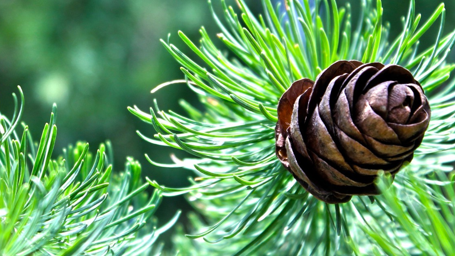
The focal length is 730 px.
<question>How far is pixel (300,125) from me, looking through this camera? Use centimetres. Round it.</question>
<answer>13 cm</answer>
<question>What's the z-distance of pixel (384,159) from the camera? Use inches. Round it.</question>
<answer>5 in</answer>
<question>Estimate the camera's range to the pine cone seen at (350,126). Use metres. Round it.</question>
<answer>0.13 m</answer>
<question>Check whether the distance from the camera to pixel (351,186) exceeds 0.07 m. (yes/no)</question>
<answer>yes</answer>
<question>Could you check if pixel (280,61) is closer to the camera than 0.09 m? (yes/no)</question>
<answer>no</answer>
